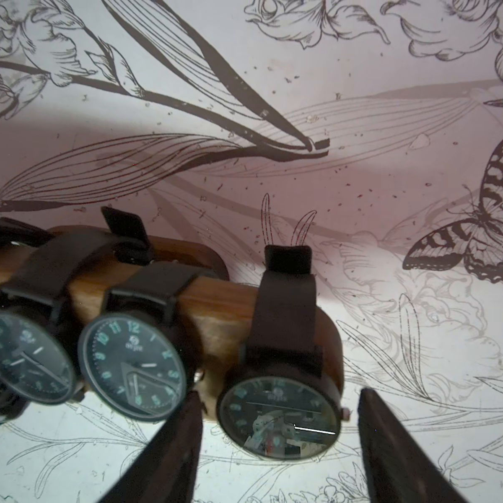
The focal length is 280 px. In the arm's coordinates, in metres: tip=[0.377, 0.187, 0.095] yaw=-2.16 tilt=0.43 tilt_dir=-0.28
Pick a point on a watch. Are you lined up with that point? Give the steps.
Watch: at (278, 418)
Going straight down, the gripper lands at: (281, 408)
Error right in the image ≈ 0.000 m
Error up in the image ≈ 0.000 m
Image right, in the arm's axes = (cos(yaw), sin(yaw)) = (cos(-2.16), sin(-2.16)) = (-0.556, -0.831)
Image up, in the arm's axes = (-sin(yaw), cos(yaw)) = (0.831, -0.556)
Move = error right · image right + error up · image up = 0.000 · (-0.556, -0.831) + 0.000 · (0.831, -0.556) = (0.000, 0.000) m
Target = tip + move = (0.377, 0.187) + (0.000, 0.000) = (0.377, 0.187) m
Distance to move = √(0.000² + 0.000²) = 0.000 m
Lined up (within 0.02 m)? 0.000 < 0.02, so yes
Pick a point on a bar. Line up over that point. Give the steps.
Bar: at (214, 304)
Going straight down, the gripper lands at: (281, 408)
Error right in the image ≈ -0.022 m
Error up in the image ≈ 0.032 m
Image right, in the arm's axes = (cos(yaw), sin(yaw)) = (cos(-2.16), sin(-2.16)) = (-0.556, -0.831)
Image up, in the arm's axes = (-sin(yaw), cos(yaw)) = (0.831, -0.556)
Move = error right · image right + error up · image up = -0.022 · (-0.556, -0.831) + 0.032 · (0.831, -0.556) = (0.039, 0.000) m
Target = tip + move = (0.377, 0.187) + (0.039, 0.000) = (0.416, 0.187) m
Distance to move = √(0.039² + 0.000²) = 0.039 m
Lined up before the move (within 0.02 m)? 0.039 ≥ 0.02, so no
